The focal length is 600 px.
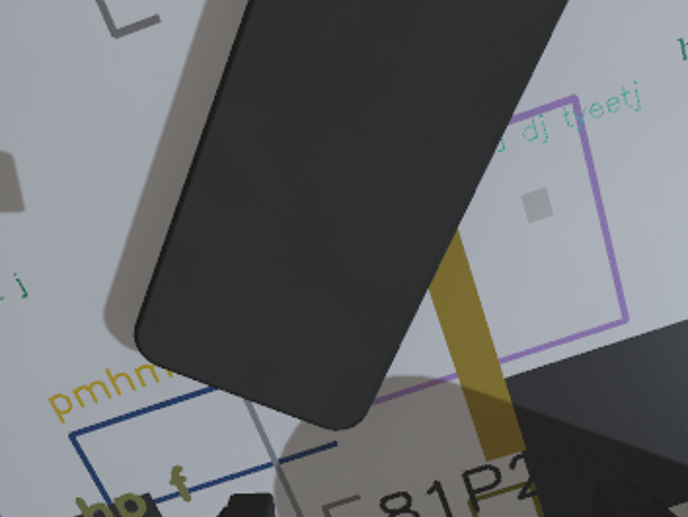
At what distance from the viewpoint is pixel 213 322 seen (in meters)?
0.170

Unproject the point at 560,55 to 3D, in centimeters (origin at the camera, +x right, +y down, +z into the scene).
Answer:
(5.7, -5.3, 15.7)

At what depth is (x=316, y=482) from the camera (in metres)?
0.191

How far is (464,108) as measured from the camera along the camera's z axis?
0.153 m

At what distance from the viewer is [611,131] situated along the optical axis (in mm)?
161

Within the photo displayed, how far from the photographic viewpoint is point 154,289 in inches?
6.60

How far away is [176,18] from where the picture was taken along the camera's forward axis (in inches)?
6.22

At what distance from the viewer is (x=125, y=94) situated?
0.163 meters

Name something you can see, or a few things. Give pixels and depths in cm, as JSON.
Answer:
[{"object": "phone", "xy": [349, 147], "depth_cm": 15.6}]

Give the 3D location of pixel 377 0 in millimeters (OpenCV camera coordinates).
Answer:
(8, -62, 147)

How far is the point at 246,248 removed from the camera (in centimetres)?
16.4
